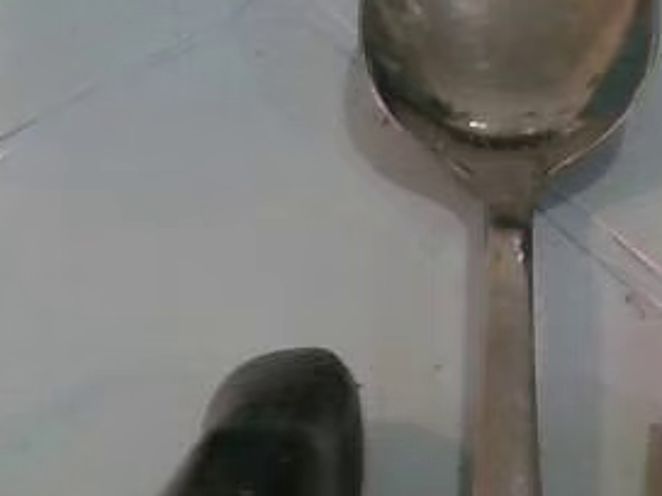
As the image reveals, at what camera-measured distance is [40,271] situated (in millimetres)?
136

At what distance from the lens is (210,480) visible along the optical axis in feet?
0.250

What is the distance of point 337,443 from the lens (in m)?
0.088

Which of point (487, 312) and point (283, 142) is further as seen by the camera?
point (283, 142)

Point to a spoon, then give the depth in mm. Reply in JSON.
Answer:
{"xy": [507, 127], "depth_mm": 131}

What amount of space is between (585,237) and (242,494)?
0.070 metres

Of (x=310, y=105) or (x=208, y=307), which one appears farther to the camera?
(x=310, y=105)

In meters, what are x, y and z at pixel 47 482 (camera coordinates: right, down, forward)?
(-0.032, 0.027, 0.112)

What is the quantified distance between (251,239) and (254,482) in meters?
0.063

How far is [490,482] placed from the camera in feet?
0.320

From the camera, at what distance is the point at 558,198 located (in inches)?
5.22

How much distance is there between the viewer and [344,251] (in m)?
0.131

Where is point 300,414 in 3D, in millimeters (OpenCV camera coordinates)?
(-3, 15, 87)

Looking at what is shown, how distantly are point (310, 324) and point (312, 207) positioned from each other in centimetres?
2.1

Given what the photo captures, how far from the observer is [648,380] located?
0.362ft

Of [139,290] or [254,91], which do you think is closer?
[139,290]

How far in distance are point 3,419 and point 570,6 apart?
0.291 feet

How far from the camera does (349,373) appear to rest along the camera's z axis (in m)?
0.105
